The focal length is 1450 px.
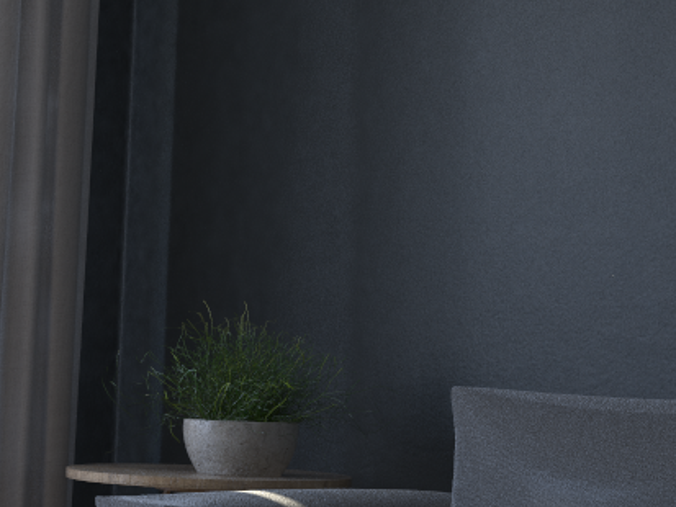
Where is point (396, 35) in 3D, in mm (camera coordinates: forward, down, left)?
(3281, -492, -131)

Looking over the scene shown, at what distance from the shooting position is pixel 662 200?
2.77m

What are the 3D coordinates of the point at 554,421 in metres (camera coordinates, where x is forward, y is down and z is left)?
(2.49, 0.28, -0.36)

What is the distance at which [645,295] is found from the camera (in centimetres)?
277

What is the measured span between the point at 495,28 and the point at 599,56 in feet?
0.91

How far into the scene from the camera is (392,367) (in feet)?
10.5

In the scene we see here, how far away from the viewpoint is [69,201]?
354cm

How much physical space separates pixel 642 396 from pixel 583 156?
19.1 inches

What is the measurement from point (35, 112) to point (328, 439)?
1055 millimetres

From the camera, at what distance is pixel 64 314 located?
351 centimetres

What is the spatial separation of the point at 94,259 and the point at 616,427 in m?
1.83

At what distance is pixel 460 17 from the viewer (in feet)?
10.4

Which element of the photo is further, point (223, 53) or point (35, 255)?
point (223, 53)

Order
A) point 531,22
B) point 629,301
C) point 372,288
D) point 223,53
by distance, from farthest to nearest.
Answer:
point 223,53, point 372,288, point 531,22, point 629,301

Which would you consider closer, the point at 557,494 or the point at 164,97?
the point at 557,494

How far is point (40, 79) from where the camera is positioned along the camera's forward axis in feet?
11.4

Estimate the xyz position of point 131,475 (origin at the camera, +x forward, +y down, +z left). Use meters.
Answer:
(2.76, 0.42, 0.39)

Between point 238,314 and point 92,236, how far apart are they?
533mm

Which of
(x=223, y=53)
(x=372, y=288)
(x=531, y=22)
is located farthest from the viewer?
(x=223, y=53)

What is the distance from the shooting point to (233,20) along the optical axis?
12.1 feet

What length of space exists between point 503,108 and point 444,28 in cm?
26

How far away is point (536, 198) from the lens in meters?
2.97

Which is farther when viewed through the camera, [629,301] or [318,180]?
[318,180]
